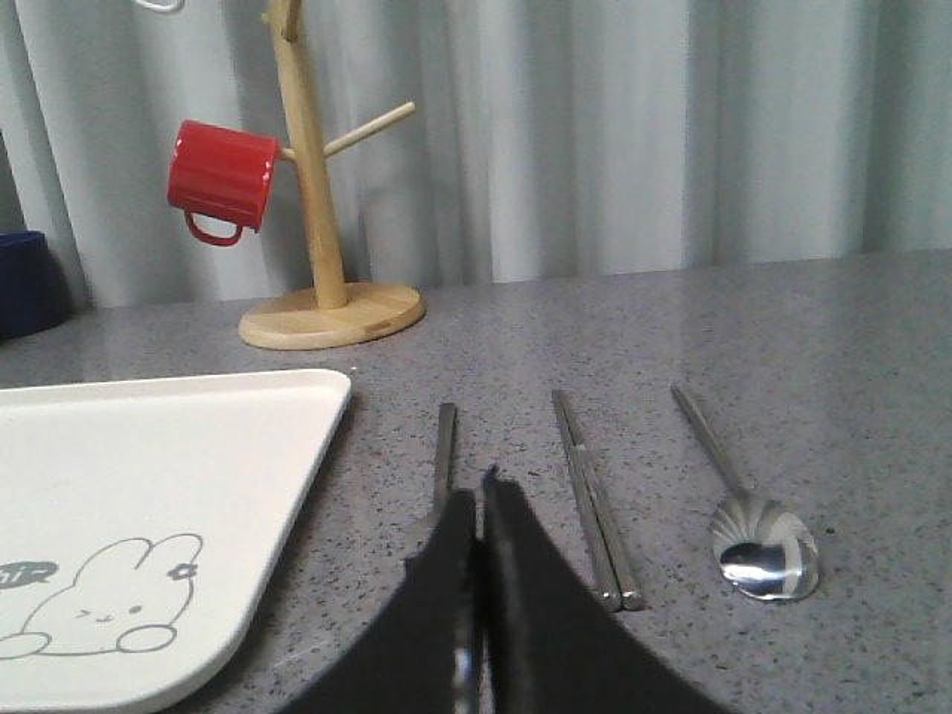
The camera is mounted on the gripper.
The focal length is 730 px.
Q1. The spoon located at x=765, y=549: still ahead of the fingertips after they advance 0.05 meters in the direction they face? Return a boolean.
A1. true

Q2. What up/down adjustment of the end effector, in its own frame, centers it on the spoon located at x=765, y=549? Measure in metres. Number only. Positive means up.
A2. -0.099

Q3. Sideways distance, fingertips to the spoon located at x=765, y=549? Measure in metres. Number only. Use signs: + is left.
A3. -0.106

